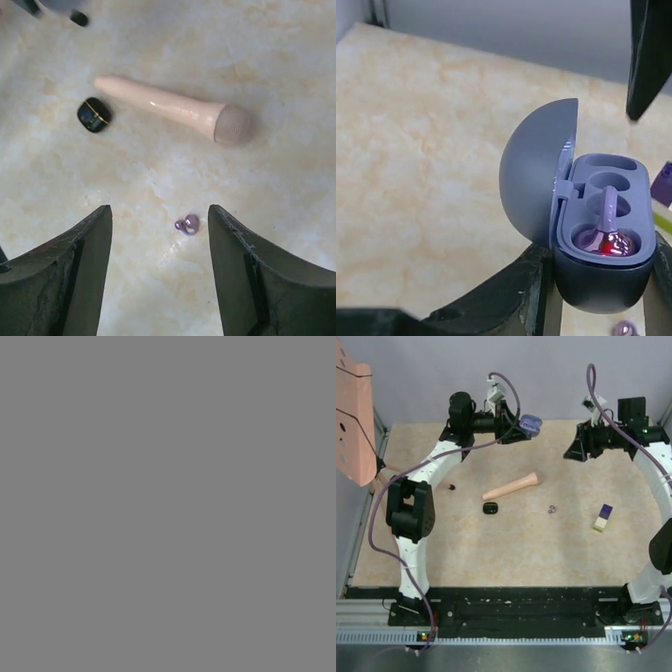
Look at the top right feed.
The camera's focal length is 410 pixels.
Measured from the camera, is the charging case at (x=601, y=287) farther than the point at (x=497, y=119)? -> no
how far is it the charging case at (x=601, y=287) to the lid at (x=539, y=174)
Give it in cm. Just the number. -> 3.6
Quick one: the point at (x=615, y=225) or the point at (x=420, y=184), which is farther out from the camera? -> point at (x=420, y=184)
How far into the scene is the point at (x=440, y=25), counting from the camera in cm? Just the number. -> 76.9
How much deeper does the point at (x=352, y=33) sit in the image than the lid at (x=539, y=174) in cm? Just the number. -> 59.0
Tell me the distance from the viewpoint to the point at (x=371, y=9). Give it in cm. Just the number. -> 75.4
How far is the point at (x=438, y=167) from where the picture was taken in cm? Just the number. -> 53.3
